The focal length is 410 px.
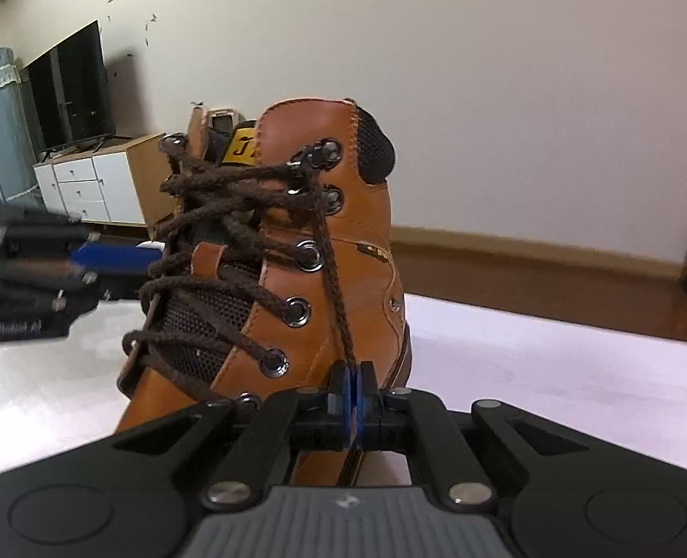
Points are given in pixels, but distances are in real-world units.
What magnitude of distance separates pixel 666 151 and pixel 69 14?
144.15 inches

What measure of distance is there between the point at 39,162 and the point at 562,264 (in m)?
3.416

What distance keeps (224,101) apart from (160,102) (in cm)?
51.0

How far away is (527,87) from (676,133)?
64.8 cm

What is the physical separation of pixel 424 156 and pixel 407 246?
41.5 cm

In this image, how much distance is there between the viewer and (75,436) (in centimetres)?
22.2

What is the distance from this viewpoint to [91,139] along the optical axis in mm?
2161

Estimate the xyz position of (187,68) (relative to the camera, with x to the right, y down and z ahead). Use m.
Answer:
(-0.848, -1.144, 1.903)

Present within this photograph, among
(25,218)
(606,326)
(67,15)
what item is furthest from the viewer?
(67,15)

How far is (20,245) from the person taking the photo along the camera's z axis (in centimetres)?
16.7

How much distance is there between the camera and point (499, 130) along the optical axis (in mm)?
1485

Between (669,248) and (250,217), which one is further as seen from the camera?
(669,248)

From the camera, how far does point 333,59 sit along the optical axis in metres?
1.604

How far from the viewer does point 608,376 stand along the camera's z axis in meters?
0.224

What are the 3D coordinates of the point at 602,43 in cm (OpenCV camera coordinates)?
(95.5, -87.8, 111.2)

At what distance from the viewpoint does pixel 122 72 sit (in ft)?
6.863

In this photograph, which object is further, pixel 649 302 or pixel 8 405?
pixel 649 302

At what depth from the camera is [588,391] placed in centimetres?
21.7

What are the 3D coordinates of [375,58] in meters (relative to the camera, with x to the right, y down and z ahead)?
(0.129, -0.922, 1.535)

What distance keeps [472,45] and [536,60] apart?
0.254m

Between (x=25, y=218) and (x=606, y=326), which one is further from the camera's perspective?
(x=606, y=326)

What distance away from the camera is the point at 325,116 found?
125 millimetres

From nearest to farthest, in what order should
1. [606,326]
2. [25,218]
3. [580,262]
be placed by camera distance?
[25,218] → [606,326] → [580,262]
